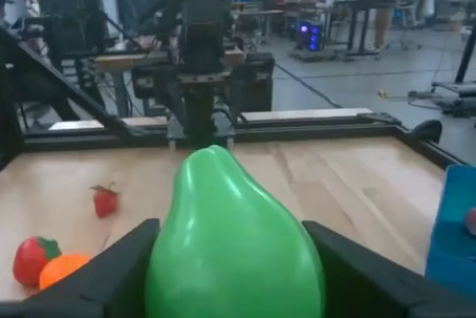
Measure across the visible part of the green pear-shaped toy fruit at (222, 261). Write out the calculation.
Actual size ≈ 4.0 cm
Edge pixels: (150, 261), (319, 261)
Size in pixels = 319 - 150 = 169 px
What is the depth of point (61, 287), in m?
0.06
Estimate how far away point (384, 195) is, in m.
0.46
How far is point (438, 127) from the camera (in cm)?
58.8
